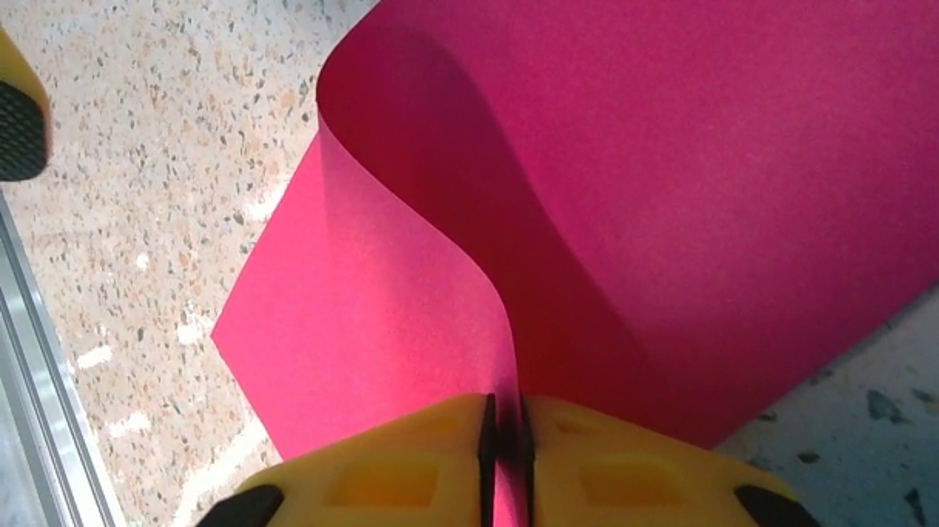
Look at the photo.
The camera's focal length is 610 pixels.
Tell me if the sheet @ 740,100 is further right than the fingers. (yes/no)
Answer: yes
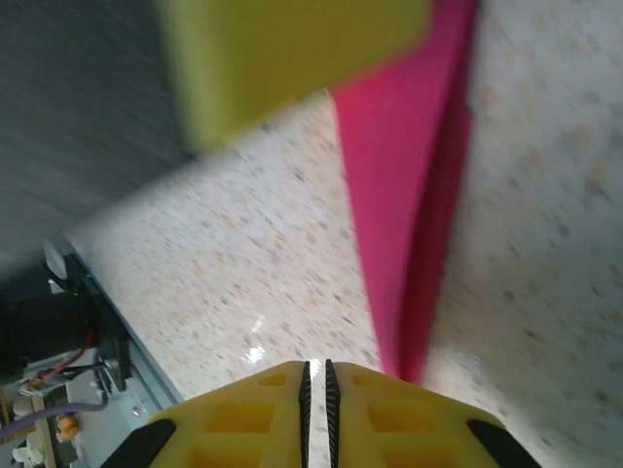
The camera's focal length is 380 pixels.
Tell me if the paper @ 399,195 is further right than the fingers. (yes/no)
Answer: yes
